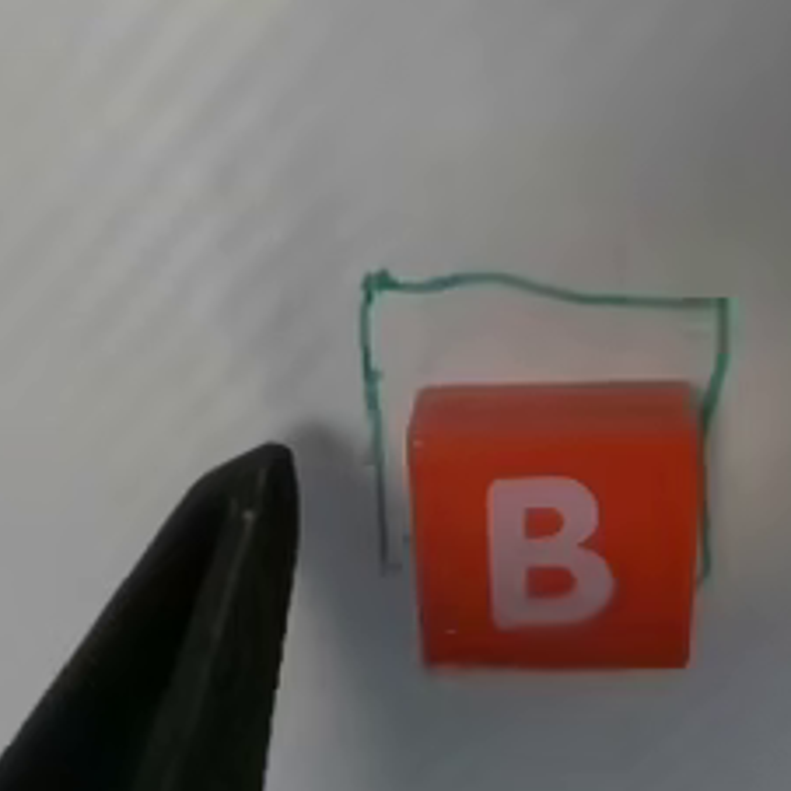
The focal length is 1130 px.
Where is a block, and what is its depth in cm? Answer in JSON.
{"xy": [558, 463], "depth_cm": 11.7}
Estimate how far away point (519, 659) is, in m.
0.128
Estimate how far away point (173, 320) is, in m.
0.125
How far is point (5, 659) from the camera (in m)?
0.144
